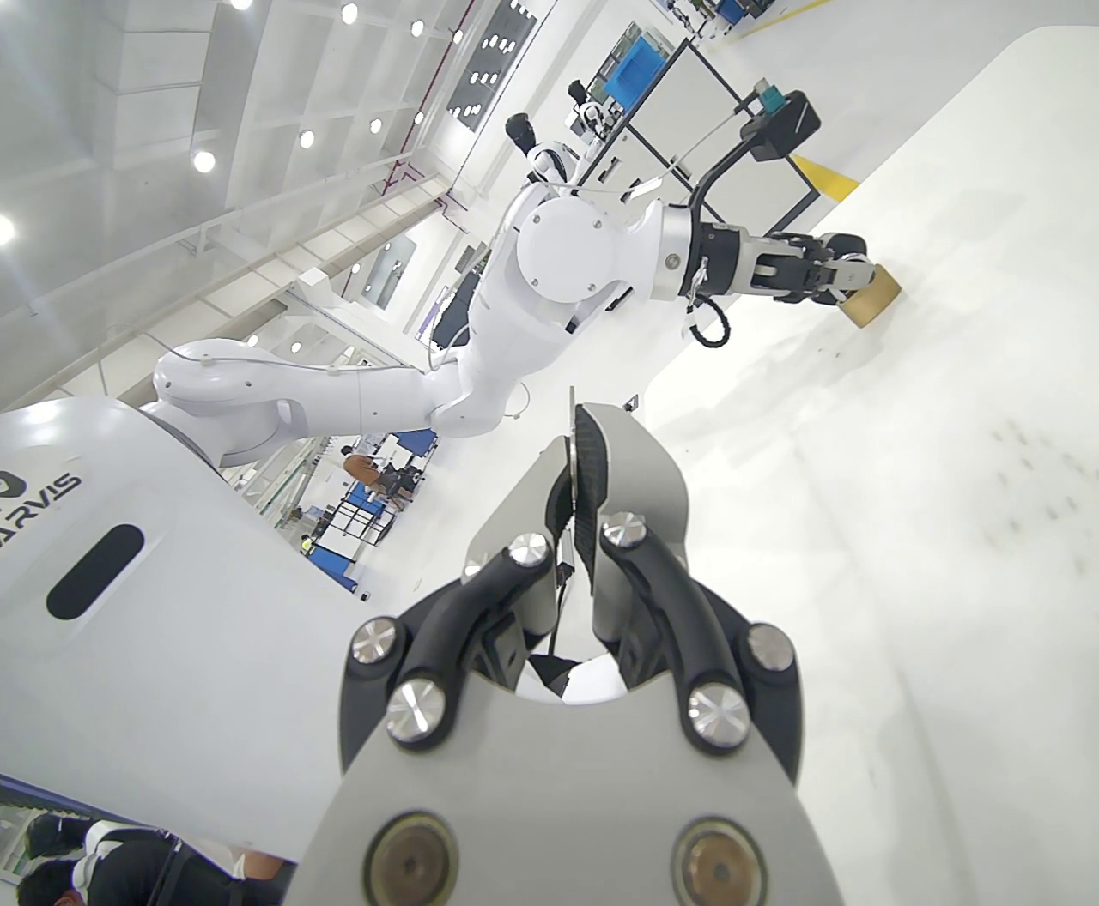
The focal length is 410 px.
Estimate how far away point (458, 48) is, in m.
4.899
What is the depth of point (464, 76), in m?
5.096
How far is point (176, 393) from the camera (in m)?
0.389
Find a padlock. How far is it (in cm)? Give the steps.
Location: (871, 295)
Edges: (849, 318), (891, 276)
Size in the image = √((891 - 849)² + (318 - 276)²) = 59 px
True size ≈ 4.7 cm
Distance = focal length · true size / size in the image = 410 · 4.7 / 59 = 32.7 cm
